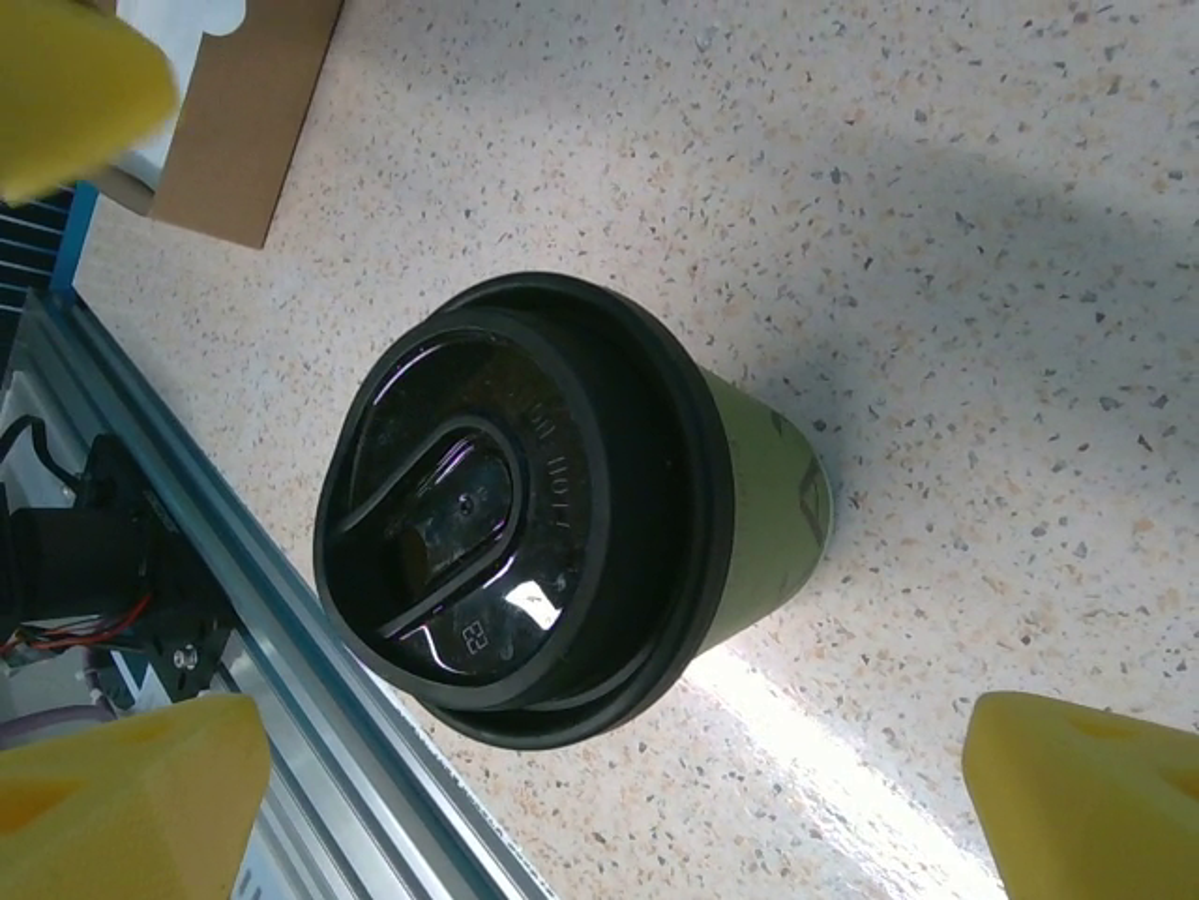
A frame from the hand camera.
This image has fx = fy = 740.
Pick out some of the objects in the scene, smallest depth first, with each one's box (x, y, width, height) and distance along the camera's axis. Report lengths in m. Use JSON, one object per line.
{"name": "green paper coffee cup", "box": [315, 274, 517, 476], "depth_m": 0.118}
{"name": "aluminum rail", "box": [9, 294, 544, 606], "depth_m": 0.318}
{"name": "brown cardboard box", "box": [92, 0, 249, 248], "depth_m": 0.355}

